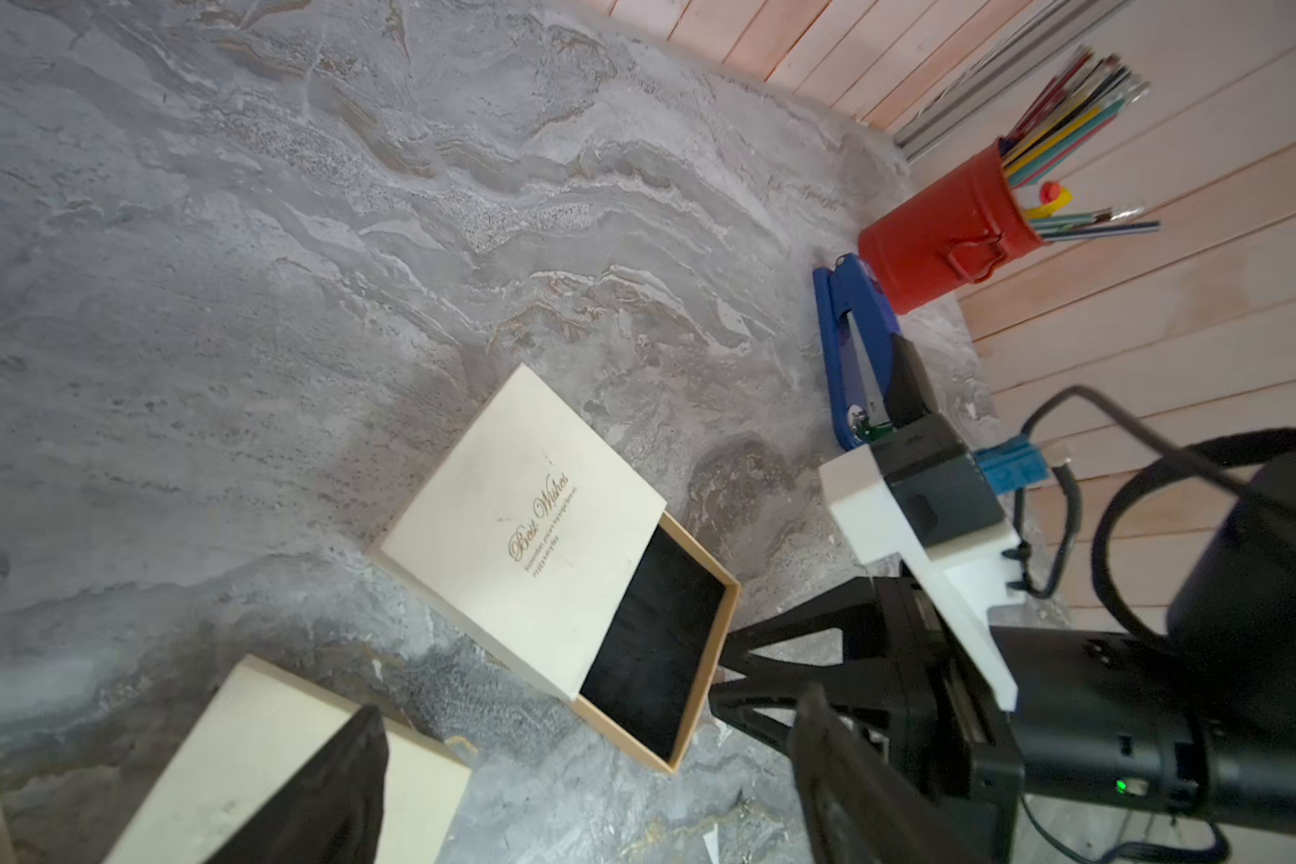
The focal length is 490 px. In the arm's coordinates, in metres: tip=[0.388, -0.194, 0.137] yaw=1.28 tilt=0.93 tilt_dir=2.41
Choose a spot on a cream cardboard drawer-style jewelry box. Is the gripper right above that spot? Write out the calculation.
Cream cardboard drawer-style jewelry box: at (536, 540)
Spot straight below the gripper: (436, 674)
Offset right in the image: about 0.025 m
Offset up in the image: about 0.046 m
Image right, in the arm's axes = (cos(yaw), sin(yaw)) = (cos(1.28), sin(1.28)) = (0.287, 0.958)
Image up, in the arm's axes = (-sin(yaw), cos(yaw)) = (-0.958, 0.287)
Move = offset right * image right + offset up * image up = 0.025 * (0.287, 0.958) + 0.046 * (-0.958, 0.287) = (-0.037, 0.037) m
Goal = tip + move = (0.388, -0.194) + (-0.037, 0.037) = (0.351, -0.157) m
Length of the move = sqrt((-0.037)^2 + 0.037^2) = 0.052 m
Lined up (within 0.02 m)? 0.052 >= 0.02, so no
